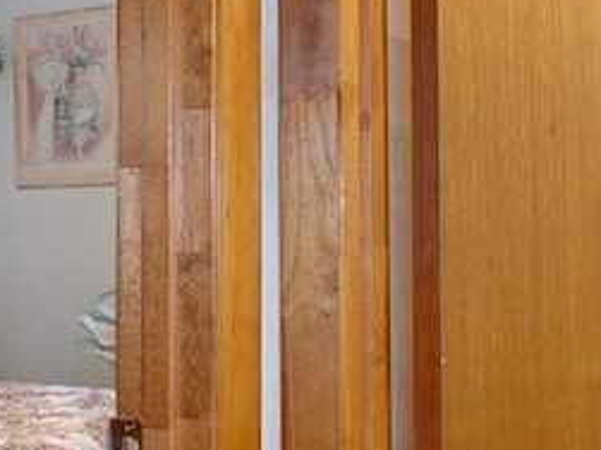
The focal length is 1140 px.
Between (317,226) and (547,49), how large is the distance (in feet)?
1.55

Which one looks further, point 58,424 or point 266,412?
point 58,424

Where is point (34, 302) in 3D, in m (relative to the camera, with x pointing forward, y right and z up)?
(4.37, -1.03, -0.30)

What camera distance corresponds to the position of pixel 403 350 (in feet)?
3.76

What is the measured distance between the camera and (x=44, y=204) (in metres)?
4.35

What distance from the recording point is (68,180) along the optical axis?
427cm

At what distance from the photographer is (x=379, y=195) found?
112cm

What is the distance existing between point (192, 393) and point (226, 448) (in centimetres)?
6

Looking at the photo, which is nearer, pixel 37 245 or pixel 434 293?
pixel 434 293

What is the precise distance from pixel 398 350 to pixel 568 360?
0.35m

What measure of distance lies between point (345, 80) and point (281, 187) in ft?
0.39

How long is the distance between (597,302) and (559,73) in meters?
0.32

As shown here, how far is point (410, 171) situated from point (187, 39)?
273mm

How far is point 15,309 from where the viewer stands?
4413mm

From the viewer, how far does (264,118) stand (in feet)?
3.53

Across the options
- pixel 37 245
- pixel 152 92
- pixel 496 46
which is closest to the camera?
pixel 152 92

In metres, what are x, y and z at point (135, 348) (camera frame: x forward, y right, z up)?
(1.04, -0.15, -0.11)

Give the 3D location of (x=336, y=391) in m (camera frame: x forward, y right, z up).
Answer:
(1.06, 0.03, -0.15)

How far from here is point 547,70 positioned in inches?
54.1

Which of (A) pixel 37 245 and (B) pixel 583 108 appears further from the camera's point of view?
(A) pixel 37 245

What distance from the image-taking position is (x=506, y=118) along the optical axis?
1260mm

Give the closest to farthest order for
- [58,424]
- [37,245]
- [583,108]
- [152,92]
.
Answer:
[152,92], [583,108], [58,424], [37,245]

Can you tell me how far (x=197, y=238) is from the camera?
39.8 inches
